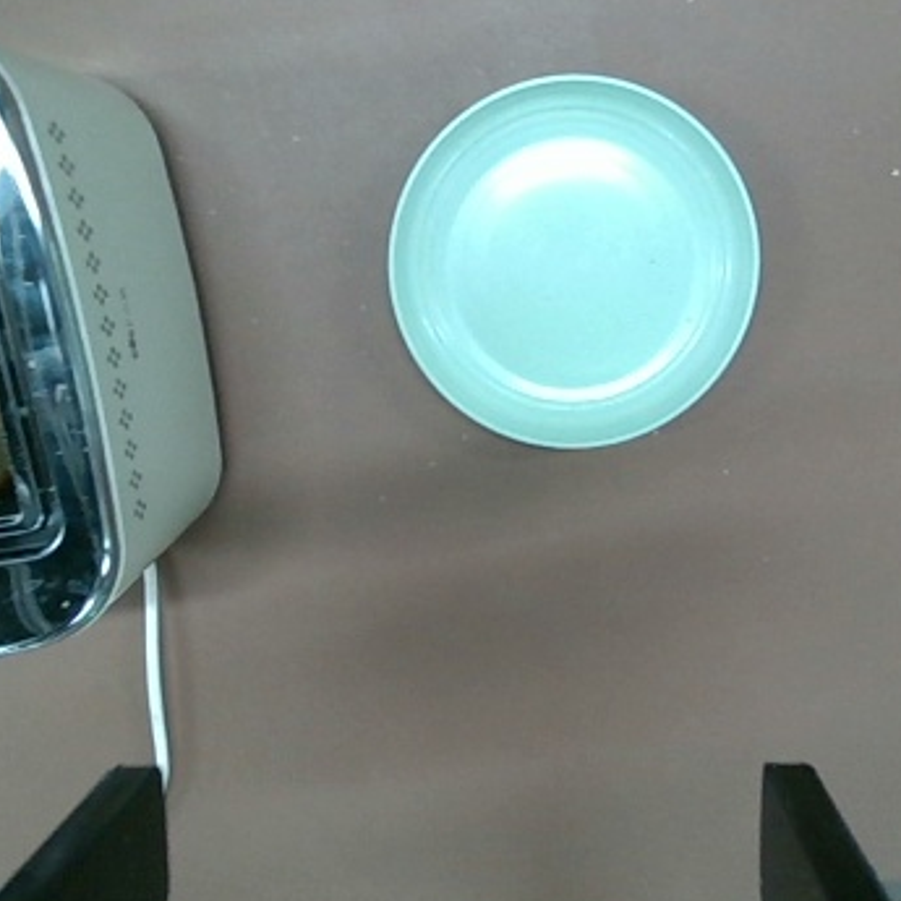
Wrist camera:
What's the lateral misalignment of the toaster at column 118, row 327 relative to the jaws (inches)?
6.5 inches to the left

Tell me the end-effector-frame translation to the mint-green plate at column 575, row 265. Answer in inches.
1.4 inches to the right, 4.1 inches up, 16.0 inches forward

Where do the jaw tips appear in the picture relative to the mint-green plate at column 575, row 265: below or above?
below

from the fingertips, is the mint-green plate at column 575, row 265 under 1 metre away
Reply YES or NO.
YES

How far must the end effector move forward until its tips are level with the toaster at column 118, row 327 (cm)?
roughly 27.0 centimetres

